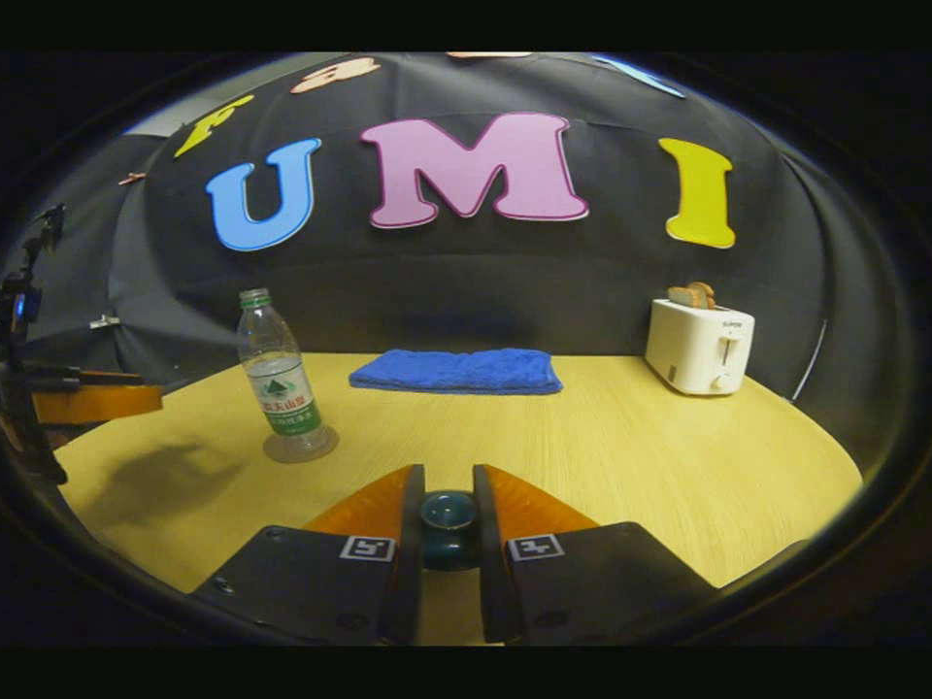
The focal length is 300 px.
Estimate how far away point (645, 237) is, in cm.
37.1
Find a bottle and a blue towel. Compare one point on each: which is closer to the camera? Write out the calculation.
Bottle: at (270, 355), depth ≈ 24.2 cm
Blue towel: at (498, 372), depth ≈ 46.5 cm
Compare the depths: 24.2 < 46.5
Closer to the camera: bottle
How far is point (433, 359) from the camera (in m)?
0.542
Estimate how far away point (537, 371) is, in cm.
45.3
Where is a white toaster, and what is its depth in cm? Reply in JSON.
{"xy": [680, 336], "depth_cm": 32.4}
